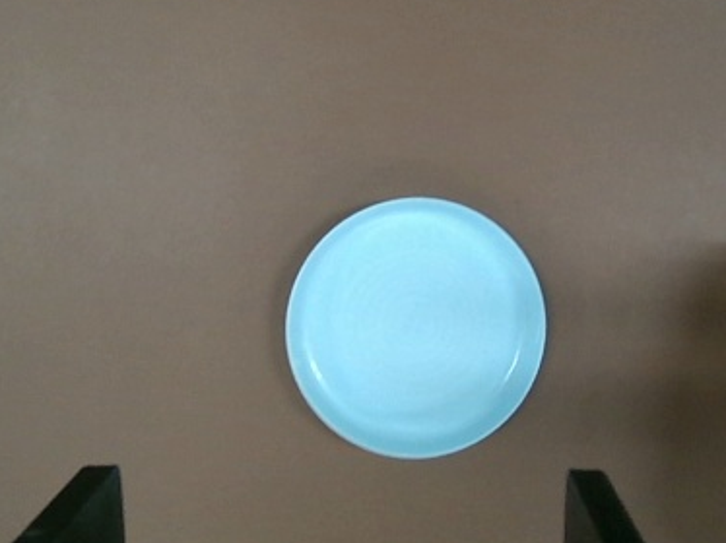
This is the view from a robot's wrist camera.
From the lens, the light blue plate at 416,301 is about 55 cm away.
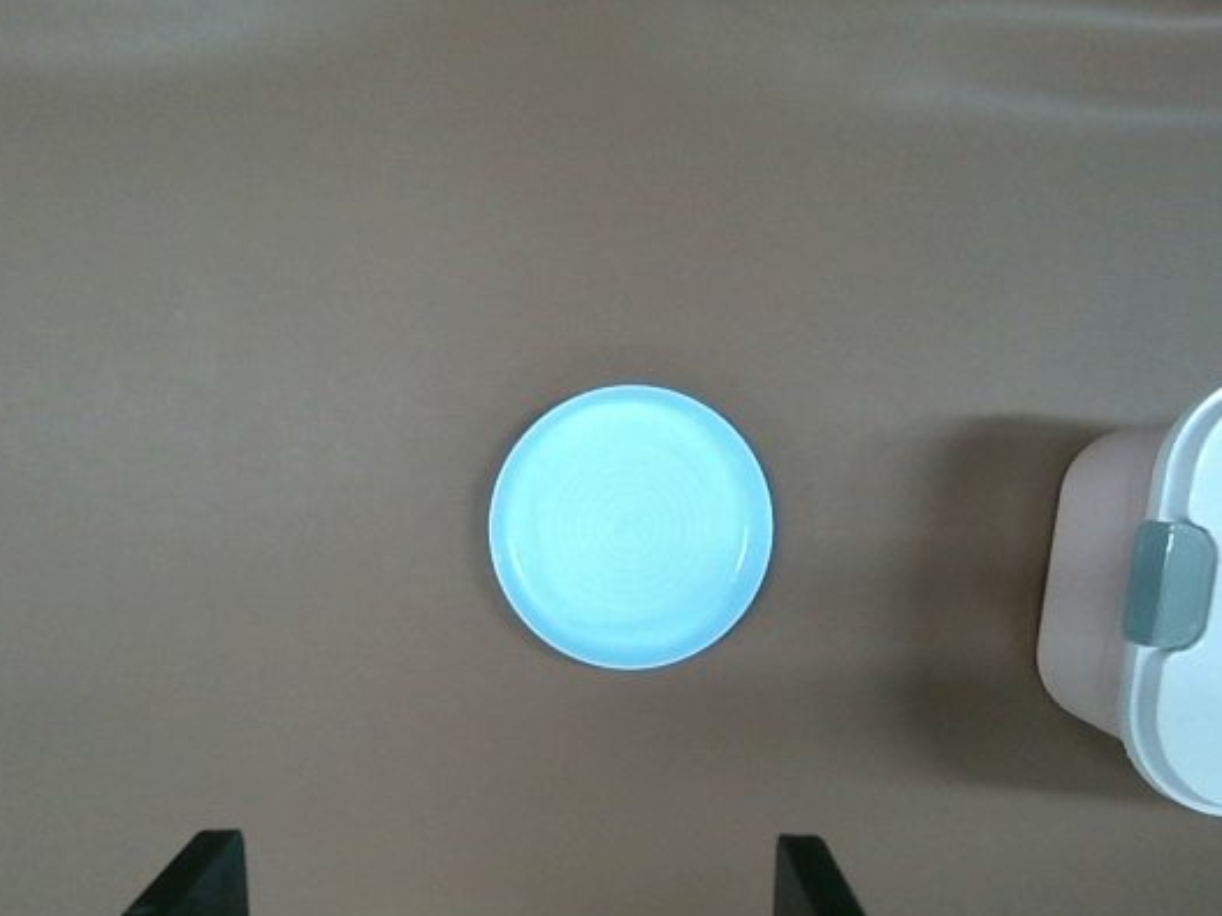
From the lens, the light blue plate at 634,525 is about 60 cm away.
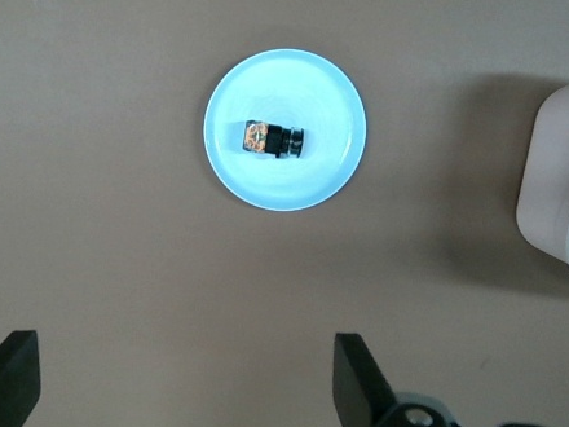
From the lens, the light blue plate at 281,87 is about 58 cm away.
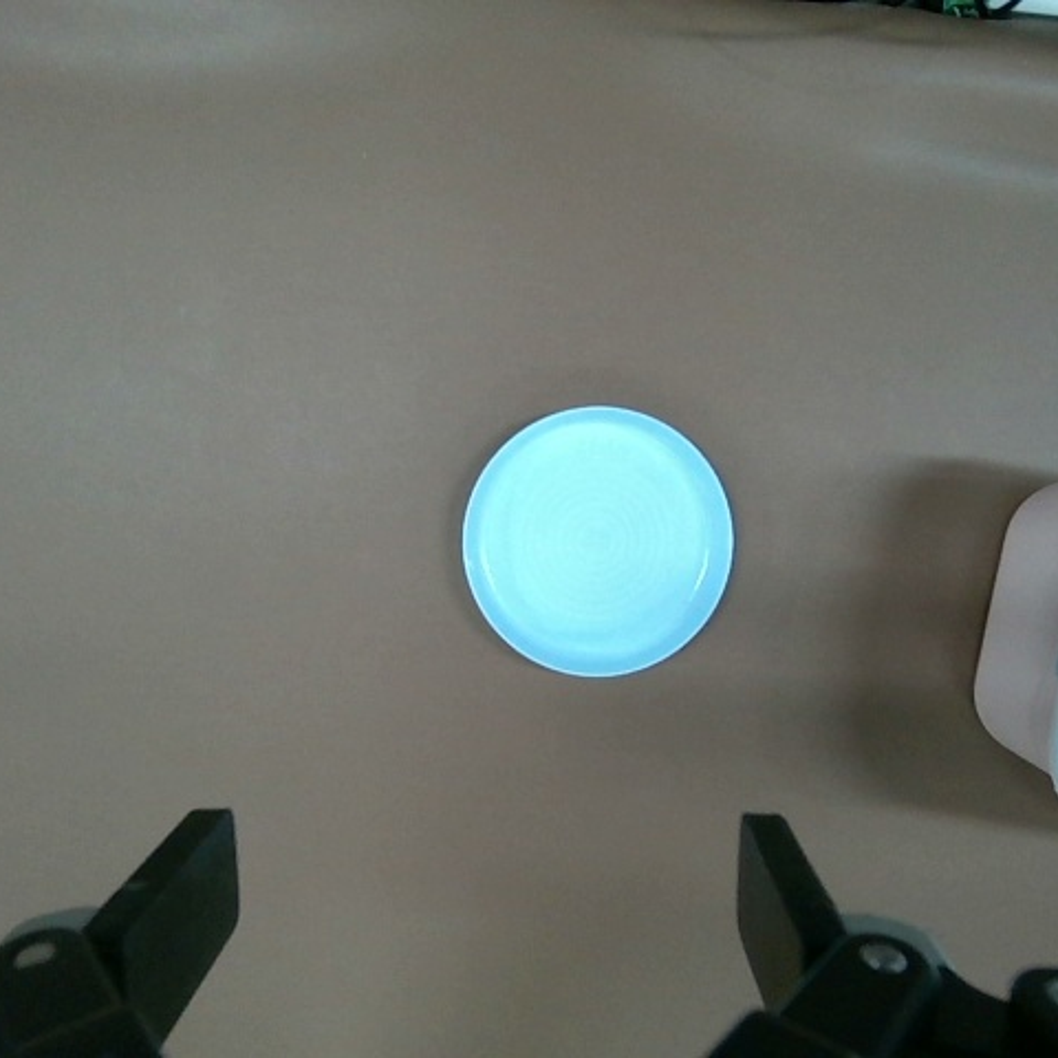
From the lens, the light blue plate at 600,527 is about 60 cm away.
